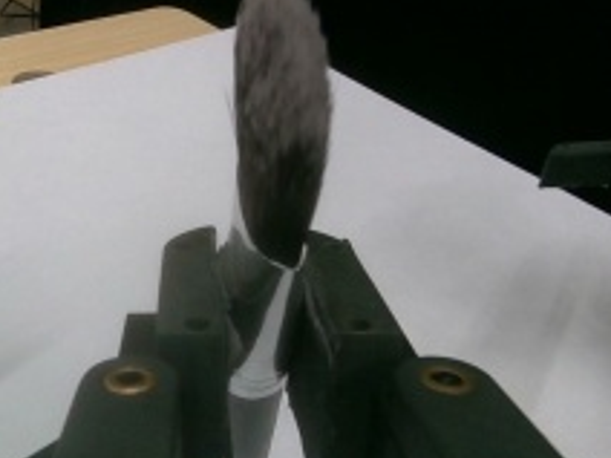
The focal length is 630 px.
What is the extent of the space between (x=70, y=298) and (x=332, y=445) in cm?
24.7

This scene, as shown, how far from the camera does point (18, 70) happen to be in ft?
1.58

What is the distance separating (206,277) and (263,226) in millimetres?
14

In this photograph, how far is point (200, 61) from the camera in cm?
54.9

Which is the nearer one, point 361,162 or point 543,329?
point 543,329

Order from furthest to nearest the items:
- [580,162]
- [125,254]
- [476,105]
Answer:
[476,105], [580,162], [125,254]

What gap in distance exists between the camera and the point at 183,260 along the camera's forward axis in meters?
0.09

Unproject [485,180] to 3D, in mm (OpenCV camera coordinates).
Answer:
(142, -39, 540)

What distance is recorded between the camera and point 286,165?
0.234 feet

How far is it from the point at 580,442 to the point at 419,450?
1.049ft

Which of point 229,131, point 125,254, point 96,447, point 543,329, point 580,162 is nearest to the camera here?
point 96,447

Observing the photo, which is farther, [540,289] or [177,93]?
[177,93]

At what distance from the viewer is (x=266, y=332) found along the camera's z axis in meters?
0.09

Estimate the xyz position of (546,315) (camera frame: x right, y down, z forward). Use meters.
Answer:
(0.147, 0.055, 0.422)

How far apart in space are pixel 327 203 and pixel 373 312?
35.8 cm

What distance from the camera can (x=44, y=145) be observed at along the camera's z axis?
38.4 cm

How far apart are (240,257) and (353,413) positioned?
24mm

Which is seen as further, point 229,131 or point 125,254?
point 229,131

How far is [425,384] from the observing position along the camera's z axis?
0.239 feet

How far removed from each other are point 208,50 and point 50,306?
1.149 feet

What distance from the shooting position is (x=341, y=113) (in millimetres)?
554

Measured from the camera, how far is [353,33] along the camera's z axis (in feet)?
3.87

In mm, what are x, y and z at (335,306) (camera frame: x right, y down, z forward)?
(4, 10, 84)
